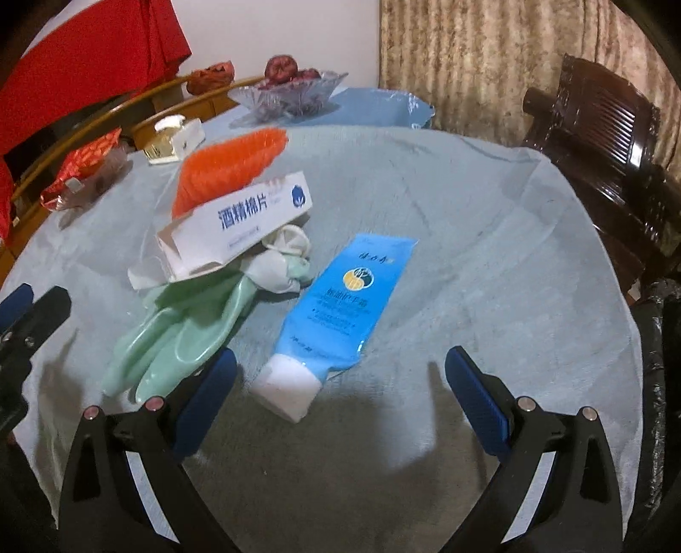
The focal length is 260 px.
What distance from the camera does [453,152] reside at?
0.896ft

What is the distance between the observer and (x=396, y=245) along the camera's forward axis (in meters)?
0.175

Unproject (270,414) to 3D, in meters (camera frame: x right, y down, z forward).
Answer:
(-0.035, 0.068, 0.114)

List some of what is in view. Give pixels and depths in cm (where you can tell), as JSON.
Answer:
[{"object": "white cap", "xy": [288, 386], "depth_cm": 11.9}, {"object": "orange foam net sleeve", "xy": [230, 168]}, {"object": "dark wooden chair", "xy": [605, 162]}, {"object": "tissue pack", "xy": [173, 141], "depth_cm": 35.0}, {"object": "pale green rubber glove", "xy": [183, 336], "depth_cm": 12.2}, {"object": "opened white cardboard box", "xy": [236, 228], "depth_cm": 12.2}]

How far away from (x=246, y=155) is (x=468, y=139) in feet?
0.994

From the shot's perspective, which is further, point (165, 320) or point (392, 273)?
point (392, 273)

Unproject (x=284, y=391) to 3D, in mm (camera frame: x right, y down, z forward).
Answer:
(-28, 56, 118)

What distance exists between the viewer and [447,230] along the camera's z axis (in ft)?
0.637

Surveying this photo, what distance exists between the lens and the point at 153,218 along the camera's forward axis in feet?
0.814

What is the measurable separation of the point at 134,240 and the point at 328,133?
0.282m

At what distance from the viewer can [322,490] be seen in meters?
0.089

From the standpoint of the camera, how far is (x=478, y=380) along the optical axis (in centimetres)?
7.9

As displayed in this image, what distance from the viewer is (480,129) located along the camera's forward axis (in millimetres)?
1528

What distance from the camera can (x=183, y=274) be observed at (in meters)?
0.101

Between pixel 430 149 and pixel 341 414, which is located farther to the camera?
pixel 430 149

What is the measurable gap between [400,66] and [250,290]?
2.382m

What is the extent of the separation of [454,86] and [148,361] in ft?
7.270
